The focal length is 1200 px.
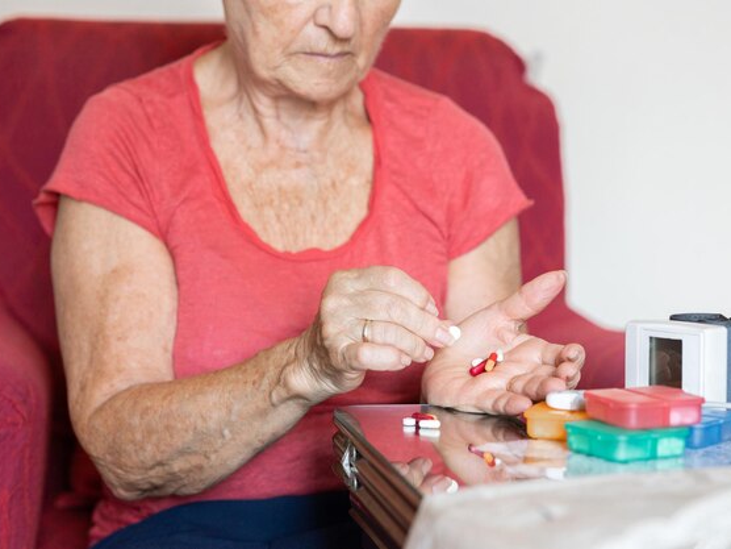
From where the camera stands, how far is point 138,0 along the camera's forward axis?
7.21 ft

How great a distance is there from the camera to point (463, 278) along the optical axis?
1555mm

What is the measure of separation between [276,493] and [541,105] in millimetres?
795

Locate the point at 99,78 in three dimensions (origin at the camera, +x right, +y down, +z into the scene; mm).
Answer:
(-386, -284, 1738)

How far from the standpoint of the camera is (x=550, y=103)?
73.9 inches

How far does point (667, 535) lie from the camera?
2.22ft

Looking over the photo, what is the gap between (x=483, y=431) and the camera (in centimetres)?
103

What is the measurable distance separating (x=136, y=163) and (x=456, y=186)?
1.37 ft

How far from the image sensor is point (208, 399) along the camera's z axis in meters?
1.24

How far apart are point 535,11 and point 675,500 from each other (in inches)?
70.5

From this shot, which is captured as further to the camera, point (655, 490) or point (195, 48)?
point (195, 48)

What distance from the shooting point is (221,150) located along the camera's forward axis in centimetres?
151

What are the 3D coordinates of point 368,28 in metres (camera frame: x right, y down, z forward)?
(0.00, -0.29, 1.42)

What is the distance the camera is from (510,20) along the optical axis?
237cm

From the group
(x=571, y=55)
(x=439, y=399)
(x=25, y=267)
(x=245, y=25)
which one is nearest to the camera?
(x=439, y=399)

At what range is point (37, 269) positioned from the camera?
1.67 m

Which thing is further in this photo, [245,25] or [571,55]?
[571,55]

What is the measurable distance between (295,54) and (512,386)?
0.51 metres

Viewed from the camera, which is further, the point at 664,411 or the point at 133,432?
the point at 133,432

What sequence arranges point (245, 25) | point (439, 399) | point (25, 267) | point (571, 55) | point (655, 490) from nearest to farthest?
point (655, 490) → point (439, 399) → point (245, 25) → point (25, 267) → point (571, 55)

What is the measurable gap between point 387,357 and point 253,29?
53cm

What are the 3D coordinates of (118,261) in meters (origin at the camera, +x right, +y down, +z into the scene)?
(-0.29, -0.02, 1.39)

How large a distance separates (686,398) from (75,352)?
2.47ft
